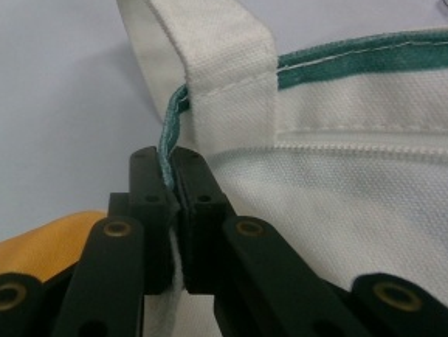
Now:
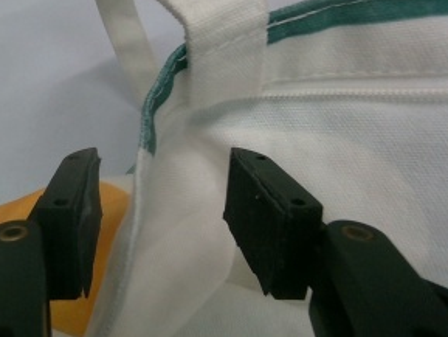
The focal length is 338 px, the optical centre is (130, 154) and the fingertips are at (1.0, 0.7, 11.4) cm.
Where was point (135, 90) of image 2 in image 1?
[158, 102]
